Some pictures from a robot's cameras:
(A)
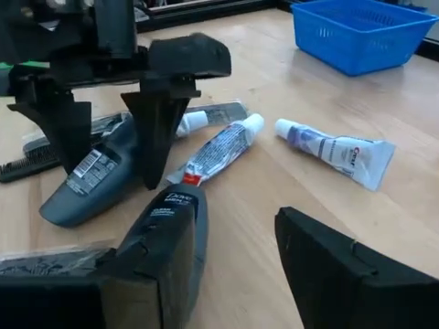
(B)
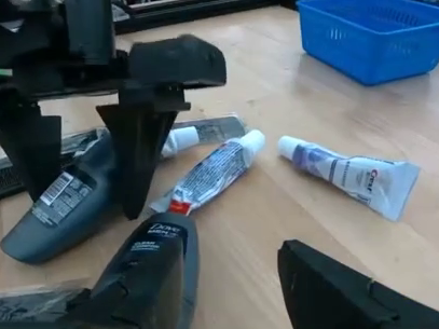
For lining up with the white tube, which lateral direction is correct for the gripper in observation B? Right
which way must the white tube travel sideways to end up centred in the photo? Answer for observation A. Left
